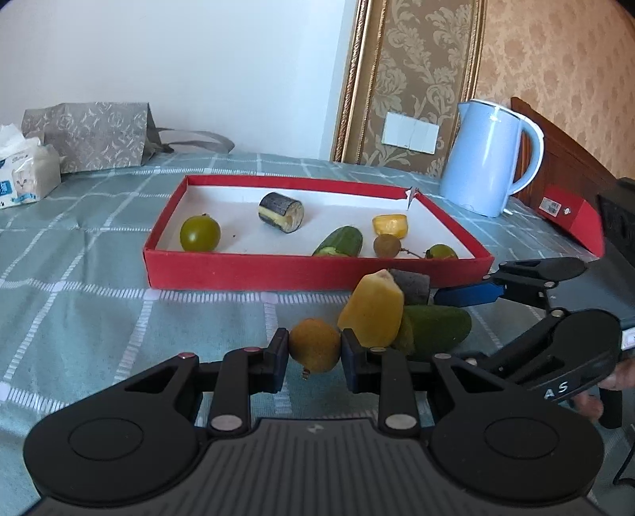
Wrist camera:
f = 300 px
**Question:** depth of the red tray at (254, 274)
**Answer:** ~20.8 cm.

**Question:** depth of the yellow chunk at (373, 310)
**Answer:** ~17.3 cm.

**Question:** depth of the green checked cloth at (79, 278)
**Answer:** ~18.9 cm.

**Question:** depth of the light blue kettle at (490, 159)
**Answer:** ~49.2 cm.

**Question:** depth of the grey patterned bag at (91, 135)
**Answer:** ~37.8 cm.

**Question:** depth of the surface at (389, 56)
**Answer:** ~61.2 cm.

